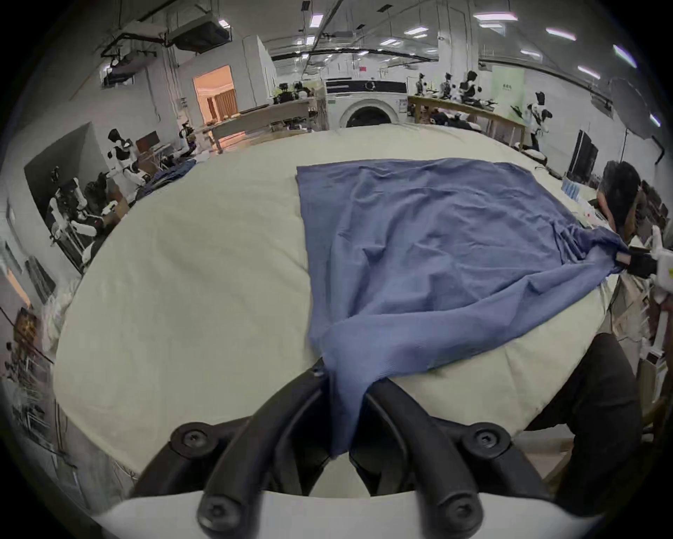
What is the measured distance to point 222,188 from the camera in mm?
419

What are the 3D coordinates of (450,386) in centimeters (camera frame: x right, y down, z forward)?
(9.5, 9.8, 13.2)

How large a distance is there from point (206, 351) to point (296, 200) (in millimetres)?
265

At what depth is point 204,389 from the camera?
13.9 centimetres

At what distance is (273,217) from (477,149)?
2.567 feet

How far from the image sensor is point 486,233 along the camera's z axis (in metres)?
0.230

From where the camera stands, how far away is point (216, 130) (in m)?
1.021

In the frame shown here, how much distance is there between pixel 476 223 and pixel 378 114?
1.348m

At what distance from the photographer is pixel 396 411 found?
2.79 inches

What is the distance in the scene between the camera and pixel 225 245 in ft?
0.868

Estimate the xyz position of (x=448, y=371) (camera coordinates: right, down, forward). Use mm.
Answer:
(92, 84, 134)

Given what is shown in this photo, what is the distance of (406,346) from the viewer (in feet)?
0.352

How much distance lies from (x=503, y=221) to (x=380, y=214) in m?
0.210

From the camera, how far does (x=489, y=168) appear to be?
1.090 feet

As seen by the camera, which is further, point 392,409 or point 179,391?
point 179,391

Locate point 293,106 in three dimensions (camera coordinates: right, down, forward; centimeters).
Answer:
(-29.4, -109.7, 103.1)

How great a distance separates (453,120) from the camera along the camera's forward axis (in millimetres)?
2975

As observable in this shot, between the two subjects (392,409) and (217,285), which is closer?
(392,409)

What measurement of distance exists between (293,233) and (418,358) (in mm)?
218

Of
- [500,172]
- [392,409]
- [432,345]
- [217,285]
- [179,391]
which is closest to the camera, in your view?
[392,409]

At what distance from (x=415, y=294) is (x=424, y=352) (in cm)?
7.3

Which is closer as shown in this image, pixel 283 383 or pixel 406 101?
pixel 283 383

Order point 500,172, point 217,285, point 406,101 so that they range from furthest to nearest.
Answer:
1. point 406,101
2. point 500,172
3. point 217,285
